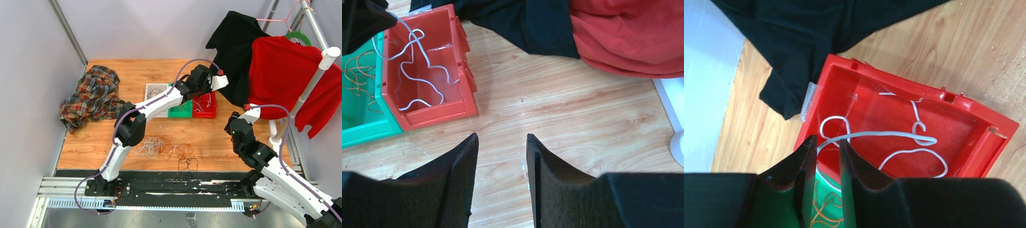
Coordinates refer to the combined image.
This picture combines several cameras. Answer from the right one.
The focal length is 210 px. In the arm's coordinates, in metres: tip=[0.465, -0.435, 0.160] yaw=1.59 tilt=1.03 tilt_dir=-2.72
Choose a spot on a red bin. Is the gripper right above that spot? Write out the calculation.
Red bin: pixel (989, 138)
Going straight down, the gripper lands at: (884, 134)
Gap right in the picture ≈ 0.103 m
Gap up in the picture ≈ 0.003 m
Picture right, in the arm's axes = (cos(yaw), sin(yaw)) = (cos(1.59), sin(1.59)) = (-0.019, 1.000)
Picture up, in the arm's axes = (-sin(yaw), cos(yaw)) = (-1.000, -0.019)
Move = gap right × picture right + gap up × picture up = 0.103 × (-0.019, 1.000) + 0.003 × (-1.000, -0.019) = (-0.005, 0.103) m
New position = tip + move = (0.465, -0.435) + (-0.005, 0.103) = (0.460, -0.332) m
Length of the move = √((-0.005)² + 0.103²) = 0.103 m
Lined up (within 0.02 m)? 0.103 ≥ 0.02, so no
